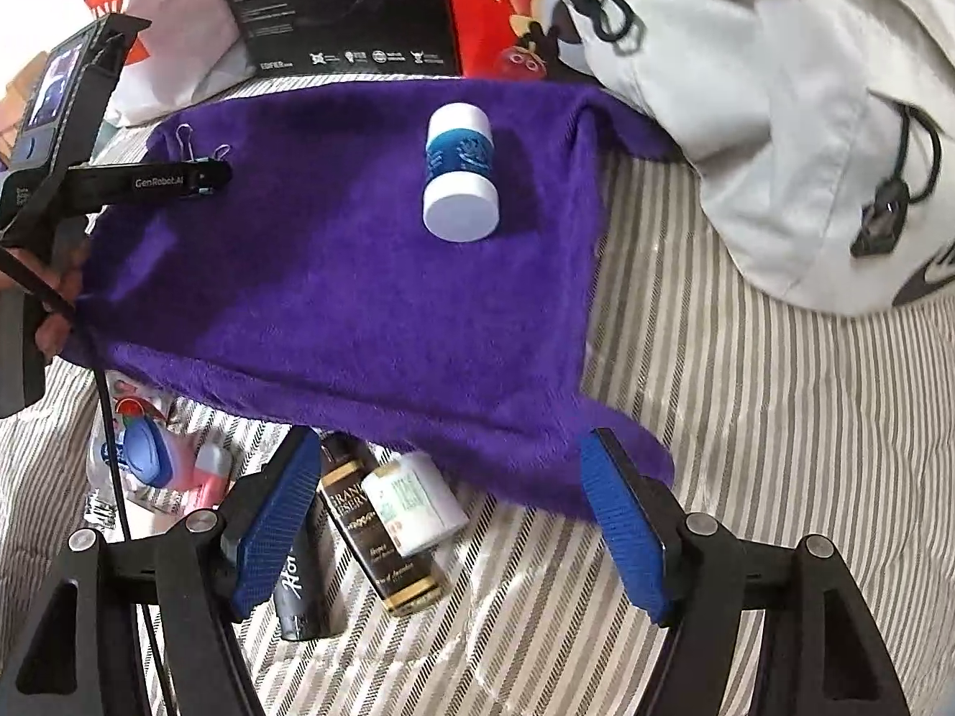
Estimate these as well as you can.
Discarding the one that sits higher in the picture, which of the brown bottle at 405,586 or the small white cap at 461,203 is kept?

The brown bottle.

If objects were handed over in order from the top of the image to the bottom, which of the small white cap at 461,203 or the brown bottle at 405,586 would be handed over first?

The small white cap.

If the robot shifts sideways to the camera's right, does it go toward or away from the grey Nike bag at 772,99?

Toward.

